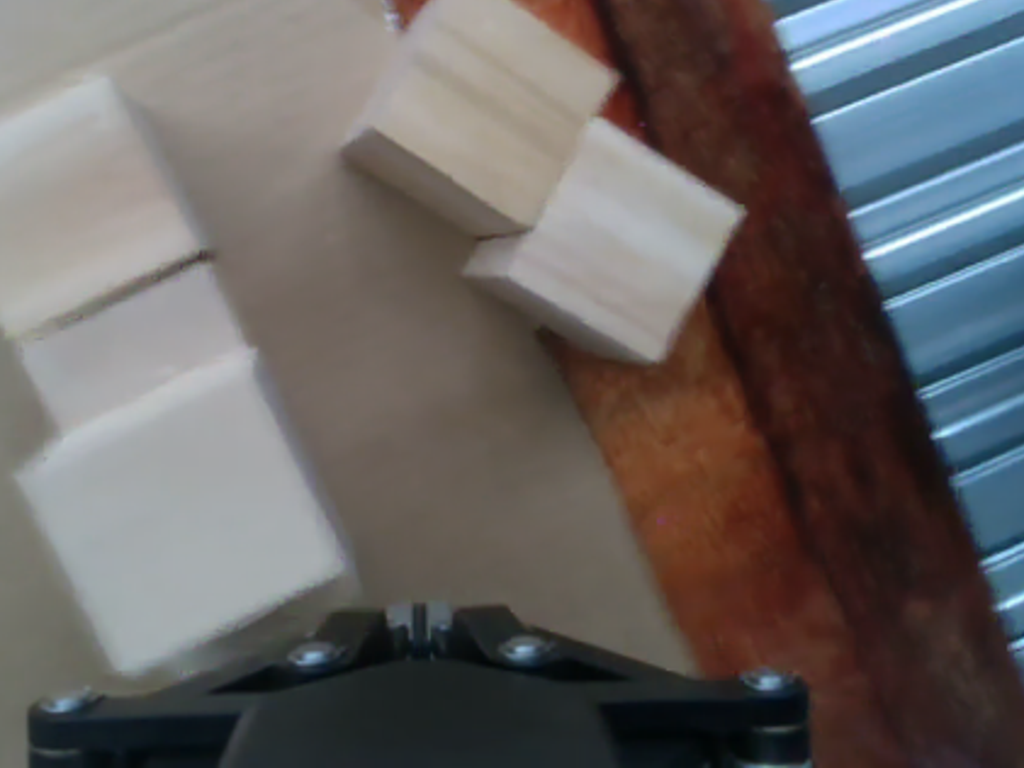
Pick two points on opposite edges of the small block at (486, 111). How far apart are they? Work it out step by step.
Real size: about 6.2 cm
Endpoints: (396, 59), (566, 159)
Size in the image = sqrt((566 - 396)^2 + (159 - 59)^2) = 197 px
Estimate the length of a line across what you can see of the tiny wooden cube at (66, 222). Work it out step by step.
Real size: about 5.7 cm
Endpoints: (16, 118), (103, 297)
Size in the image = sqrt((103 - 16)^2 + (297 - 118)^2) = 199 px
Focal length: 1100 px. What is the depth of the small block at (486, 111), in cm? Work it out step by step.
Depth = focal length * real size / size in the image = 1100 * 6.2 / 197 = 34.6 cm
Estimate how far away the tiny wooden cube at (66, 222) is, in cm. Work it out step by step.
Depth = focal length * real size / size in the image = 1100 * 5.7 / 199 = 31.5 cm
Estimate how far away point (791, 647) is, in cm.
44.2
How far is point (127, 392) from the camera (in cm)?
32.6
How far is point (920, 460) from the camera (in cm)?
44.5
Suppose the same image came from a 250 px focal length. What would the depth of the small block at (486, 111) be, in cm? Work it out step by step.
Depth = focal length * real size / size in the image = 250 * 6.2 / 197 = 7.9 cm
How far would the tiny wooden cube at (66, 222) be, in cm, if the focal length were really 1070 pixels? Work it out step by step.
Depth = focal length * real size / size in the image = 1070 * 5.7 / 199 = 30.6 cm
